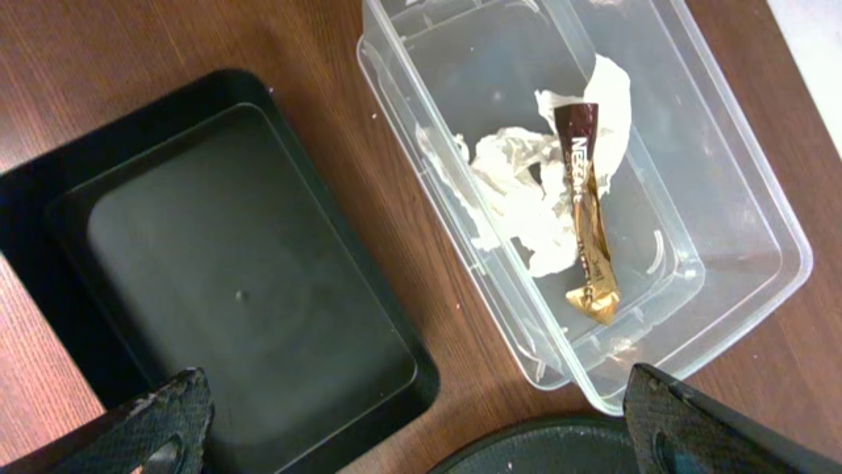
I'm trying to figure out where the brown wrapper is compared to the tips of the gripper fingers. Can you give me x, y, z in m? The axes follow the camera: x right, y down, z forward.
0.138, 0.013, 0.242
